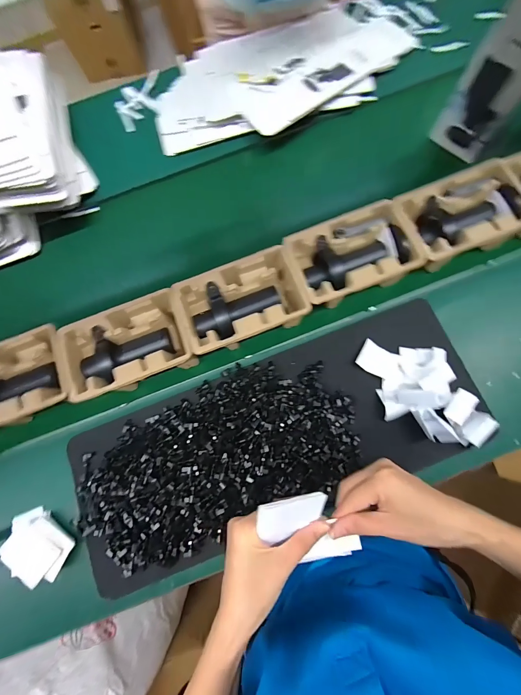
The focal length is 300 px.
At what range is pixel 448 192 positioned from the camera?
58.1 cm

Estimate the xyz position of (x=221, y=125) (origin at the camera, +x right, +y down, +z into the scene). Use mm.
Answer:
(-100, -563, 754)

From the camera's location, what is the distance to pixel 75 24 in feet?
5.18

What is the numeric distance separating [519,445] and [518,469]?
0.74 m

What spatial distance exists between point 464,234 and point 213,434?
59.2 centimetres

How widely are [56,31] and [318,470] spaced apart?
2.43m

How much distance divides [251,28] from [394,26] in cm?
38.3

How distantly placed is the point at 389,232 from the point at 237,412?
443 mm

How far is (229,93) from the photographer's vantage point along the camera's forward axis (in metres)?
0.75

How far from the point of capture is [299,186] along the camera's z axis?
94.9 centimetres

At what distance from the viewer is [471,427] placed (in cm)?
53.8

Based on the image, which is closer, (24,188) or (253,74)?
(24,188)

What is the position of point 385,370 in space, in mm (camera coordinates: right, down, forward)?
(245, 45, 584)

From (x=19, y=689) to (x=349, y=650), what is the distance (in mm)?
910

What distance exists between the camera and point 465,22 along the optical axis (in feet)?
2.56

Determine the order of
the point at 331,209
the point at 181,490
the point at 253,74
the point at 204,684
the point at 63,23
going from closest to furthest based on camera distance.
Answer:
the point at 204,684 → the point at 181,490 → the point at 253,74 → the point at 331,209 → the point at 63,23

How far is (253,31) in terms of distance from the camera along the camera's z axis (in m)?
0.83

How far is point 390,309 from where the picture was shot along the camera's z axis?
1.975 ft

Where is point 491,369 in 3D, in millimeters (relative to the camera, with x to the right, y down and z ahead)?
(469, 45, 604)

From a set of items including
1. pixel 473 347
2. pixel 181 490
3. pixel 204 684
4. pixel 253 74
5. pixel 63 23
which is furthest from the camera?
pixel 63 23

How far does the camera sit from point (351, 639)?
0.24 metres

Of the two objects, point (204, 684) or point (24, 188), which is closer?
point (204, 684)

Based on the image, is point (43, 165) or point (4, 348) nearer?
point (4, 348)
